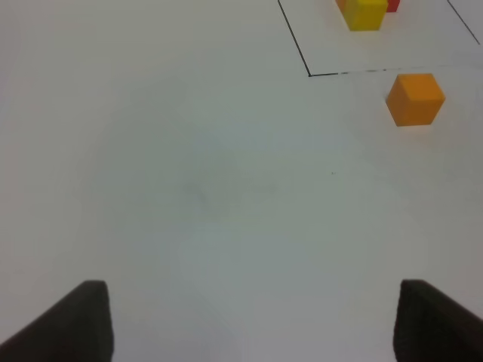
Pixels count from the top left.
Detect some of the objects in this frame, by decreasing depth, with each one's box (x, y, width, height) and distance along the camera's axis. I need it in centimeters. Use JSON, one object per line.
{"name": "yellow cube", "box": [343, 0, 45, 31], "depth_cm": 57.3}
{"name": "orange cube", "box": [386, 74, 59, 53], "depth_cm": 46.4}

